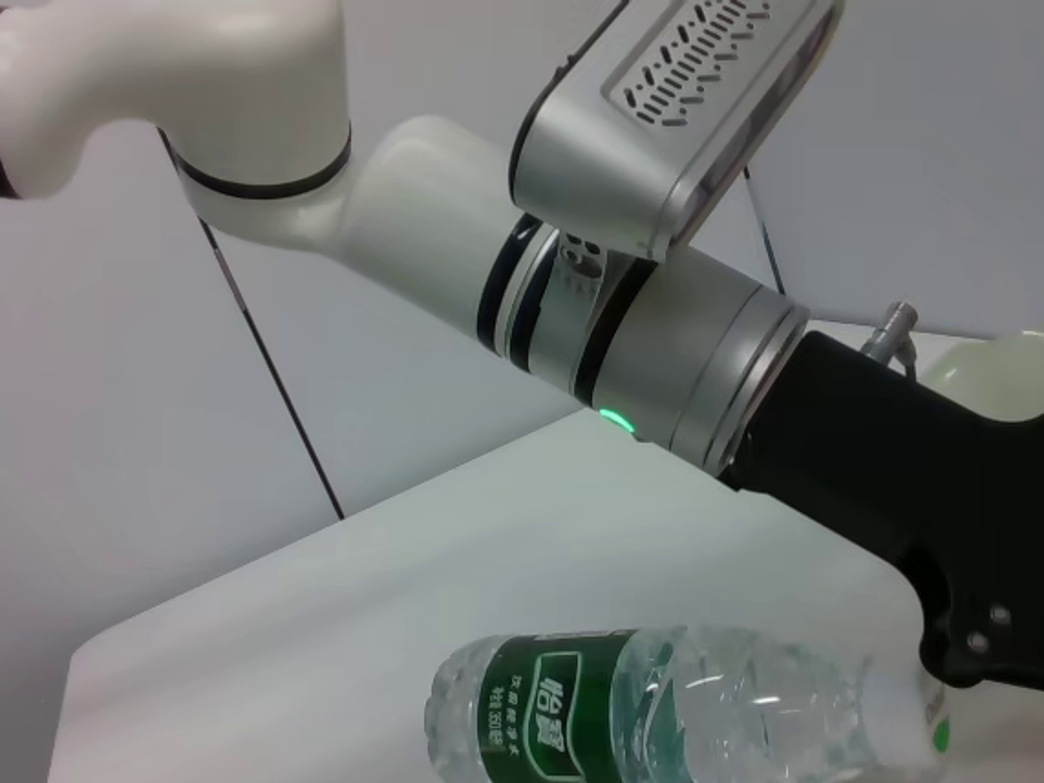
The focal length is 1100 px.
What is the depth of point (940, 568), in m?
0.294
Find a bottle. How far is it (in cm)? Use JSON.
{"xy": [710, 721], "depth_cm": 34.7}
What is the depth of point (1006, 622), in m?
0.287
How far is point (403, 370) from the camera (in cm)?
83.4
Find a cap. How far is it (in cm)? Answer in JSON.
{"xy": [902, 699], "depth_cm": 32.5}
